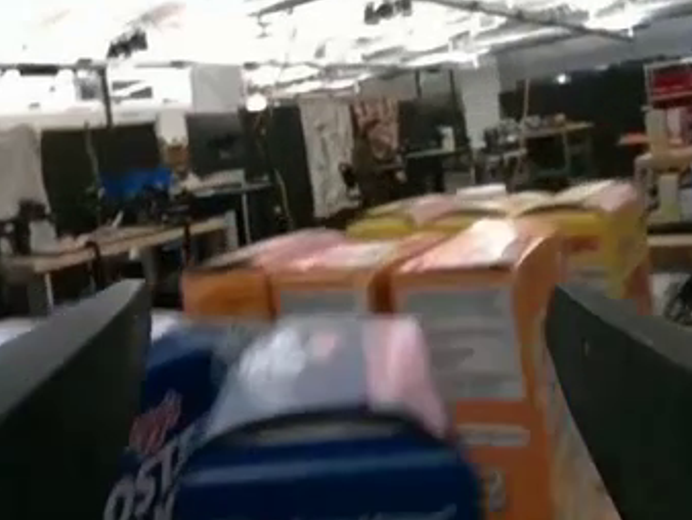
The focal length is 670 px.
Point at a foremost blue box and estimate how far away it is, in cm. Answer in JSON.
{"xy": [326, 478], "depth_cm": 9.1}
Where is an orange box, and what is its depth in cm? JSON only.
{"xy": [226, 283], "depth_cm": 25.4}
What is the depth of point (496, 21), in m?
4.868
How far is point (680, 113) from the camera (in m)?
2.010
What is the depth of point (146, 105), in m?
4.435
